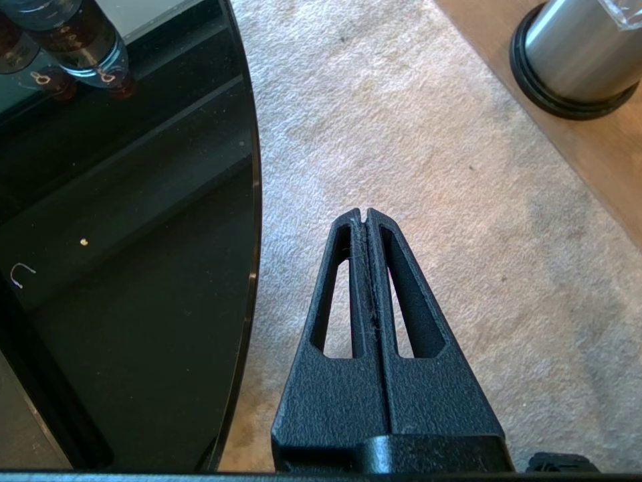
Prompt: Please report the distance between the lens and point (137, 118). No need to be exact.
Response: 11in

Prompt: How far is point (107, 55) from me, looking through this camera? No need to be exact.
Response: 11in

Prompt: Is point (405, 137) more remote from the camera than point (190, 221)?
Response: Yes

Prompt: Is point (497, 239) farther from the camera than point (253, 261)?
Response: Yes

